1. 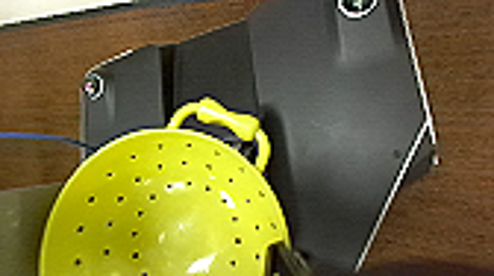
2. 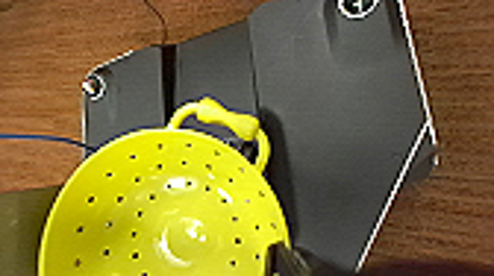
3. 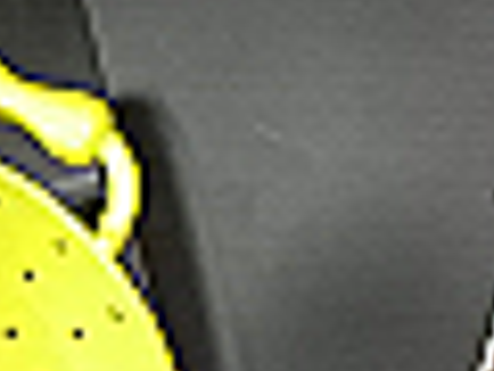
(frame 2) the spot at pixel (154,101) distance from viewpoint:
20.6 inches
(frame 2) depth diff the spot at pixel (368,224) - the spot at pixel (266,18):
-4.1 inches
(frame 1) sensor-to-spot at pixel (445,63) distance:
22.1 inches
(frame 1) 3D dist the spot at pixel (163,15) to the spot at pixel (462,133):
33.6 inches
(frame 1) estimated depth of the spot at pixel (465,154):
21.7 inches
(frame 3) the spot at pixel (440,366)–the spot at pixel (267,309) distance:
3.6 inches
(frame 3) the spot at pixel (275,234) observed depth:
17.0 inches
